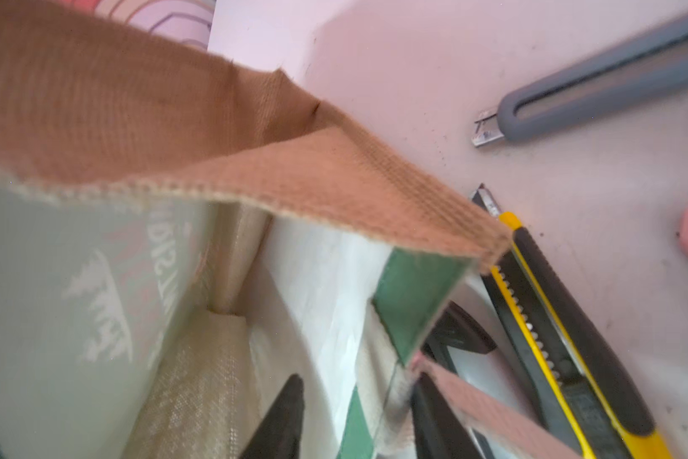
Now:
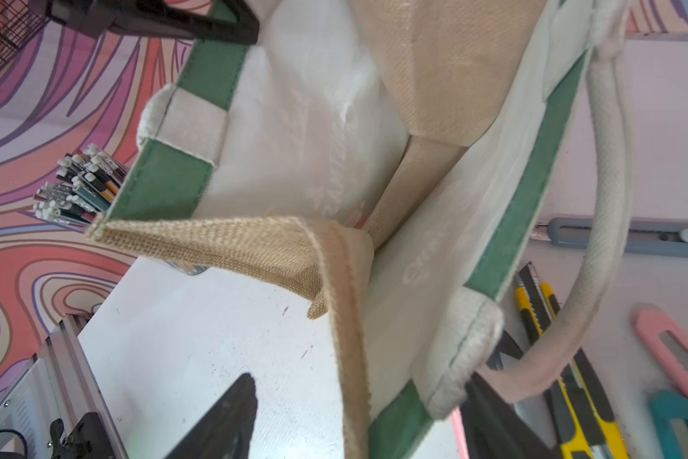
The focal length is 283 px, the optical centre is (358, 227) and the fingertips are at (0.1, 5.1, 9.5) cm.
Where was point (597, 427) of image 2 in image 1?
[620, 447]
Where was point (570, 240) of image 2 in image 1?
[535, 121]
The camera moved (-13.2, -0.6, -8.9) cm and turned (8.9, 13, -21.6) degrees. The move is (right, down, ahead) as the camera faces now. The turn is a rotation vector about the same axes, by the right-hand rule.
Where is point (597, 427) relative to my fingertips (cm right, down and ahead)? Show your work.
Match in image 1: (620, 447)
Lens distortion: small
With the camera's turn undone = (620, 447) rotated by (-8.9, -13, 21.6) degrees = (450, 563)
Disparity in x = 450 - 597 = -147 px
Pixels from centre = 450 - 358 = 92 px
Depth = (focal length * move right - pixels from centre * move ahead) / disparity = (283 * (-13.2) - 92 * (-8.9)) / (-147) = (-3735.6 - (-818.8)) / (-147) = -2916.8 / (-147) = 19.8 cm
Right of the camera: about 16.8 cm
Down from the camera: about 13.0 cm
From the fingertips = (right, down, depth) - fingertips = (16.8, 13.0, 19.8) - (0.1, 5.1, 9.5) = (16.7, 7.9, 10.3) cm
Is that point where the fingertips would close? no
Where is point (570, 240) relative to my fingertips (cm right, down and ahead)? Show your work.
Match in image 1: (535, 121)
Lens distortion: small
With the camera's turn undone = (535, 121) rotated by (-8.9, -13, 21.6) degrees = (468, 227)
Disparity in x = 468 - 570 = -102 px
Pixels from centre = 468 - 358 = 110 px
Depth = (focal length * move right - pixels from centre * move ahead) / disparity = (283 * (-13.2) - 110 * (-8.9)) / (-102) = (-3735.6 - (-979)) / (-102) = -2756.6 / (-102) = 27.0 cm
Right of the camera: about 20.3 cm
Down from the camera: about 1.1 cm
From the fingertips = (right, down, depth) - fingertips = (20.3, 1.1, 27.0) - (0.1, 5.1, 9.5) = (20.2, -4.0, 17.5) cm
Is that point where the fingertips would close? no
